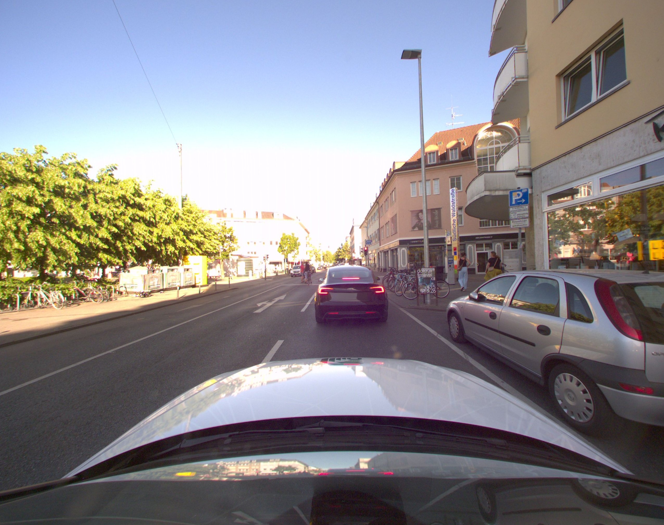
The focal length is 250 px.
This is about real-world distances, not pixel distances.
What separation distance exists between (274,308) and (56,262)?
388 inches

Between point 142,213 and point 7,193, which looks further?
point 142,213

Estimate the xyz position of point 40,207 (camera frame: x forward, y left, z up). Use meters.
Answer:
(10.69, 12.00, 2.23)

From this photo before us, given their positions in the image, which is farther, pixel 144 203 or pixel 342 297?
pixel 144 203

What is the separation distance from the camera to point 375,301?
5816 mm

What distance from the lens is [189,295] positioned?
1484 centimetres

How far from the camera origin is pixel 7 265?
33.4 feet

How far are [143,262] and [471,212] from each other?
767 inches

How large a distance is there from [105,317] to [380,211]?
34724 millimetres

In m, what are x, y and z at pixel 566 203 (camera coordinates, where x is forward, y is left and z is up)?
(7.16, -6.81, 1.68)

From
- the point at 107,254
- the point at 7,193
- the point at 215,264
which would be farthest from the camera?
the point at 215,264

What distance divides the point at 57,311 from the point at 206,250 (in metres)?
11.8

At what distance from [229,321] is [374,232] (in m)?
39.9

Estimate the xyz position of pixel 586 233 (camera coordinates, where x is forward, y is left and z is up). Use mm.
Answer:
(7986, -8242, 933)

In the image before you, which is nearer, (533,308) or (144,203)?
(533,308)

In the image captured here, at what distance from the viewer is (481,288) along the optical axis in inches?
154

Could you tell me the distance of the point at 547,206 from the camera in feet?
25.8

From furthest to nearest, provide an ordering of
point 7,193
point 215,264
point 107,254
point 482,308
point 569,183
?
1. point 215,264
2. point 107,254
3. point 7,193
4. point 569,183
5. point 482,308

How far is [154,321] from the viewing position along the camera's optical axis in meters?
7.79

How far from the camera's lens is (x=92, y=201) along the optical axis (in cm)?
1262

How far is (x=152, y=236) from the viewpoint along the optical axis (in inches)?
638

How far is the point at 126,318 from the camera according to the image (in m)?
8.90

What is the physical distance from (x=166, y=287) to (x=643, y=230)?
2252cm
